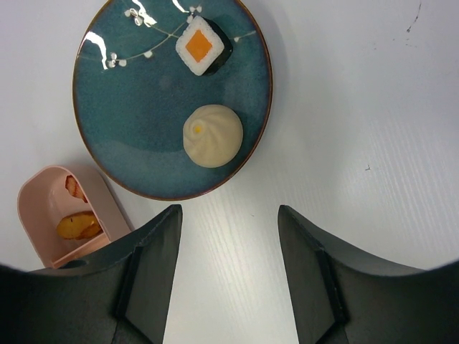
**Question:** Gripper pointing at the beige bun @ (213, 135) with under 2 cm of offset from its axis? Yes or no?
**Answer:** no

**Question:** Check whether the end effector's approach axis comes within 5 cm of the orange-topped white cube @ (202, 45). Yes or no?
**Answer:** yes

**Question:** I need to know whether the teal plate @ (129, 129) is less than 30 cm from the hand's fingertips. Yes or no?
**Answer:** yes

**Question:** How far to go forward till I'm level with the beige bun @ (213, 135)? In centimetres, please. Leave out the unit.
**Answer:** 10.0

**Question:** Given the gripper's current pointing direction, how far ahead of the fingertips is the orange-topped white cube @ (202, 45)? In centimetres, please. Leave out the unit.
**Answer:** 16.9

